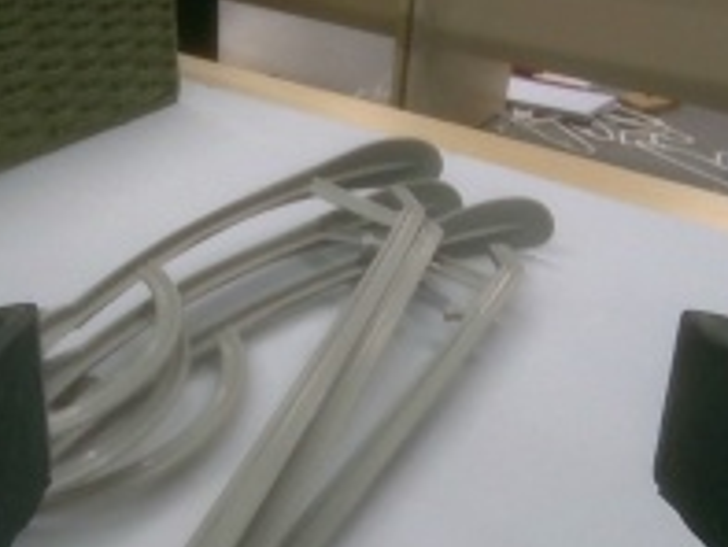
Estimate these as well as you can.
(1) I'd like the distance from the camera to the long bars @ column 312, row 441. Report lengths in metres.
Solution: around 0.263 metres
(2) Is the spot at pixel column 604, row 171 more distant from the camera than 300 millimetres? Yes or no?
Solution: yes
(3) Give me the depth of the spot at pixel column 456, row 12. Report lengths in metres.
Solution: around 1.844 metres
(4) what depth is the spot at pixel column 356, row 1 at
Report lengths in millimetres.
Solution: around 1954 millimetres
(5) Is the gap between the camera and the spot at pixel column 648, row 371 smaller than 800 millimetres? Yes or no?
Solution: yes
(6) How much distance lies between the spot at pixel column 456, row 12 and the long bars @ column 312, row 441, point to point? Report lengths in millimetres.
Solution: around 1719 millimetres
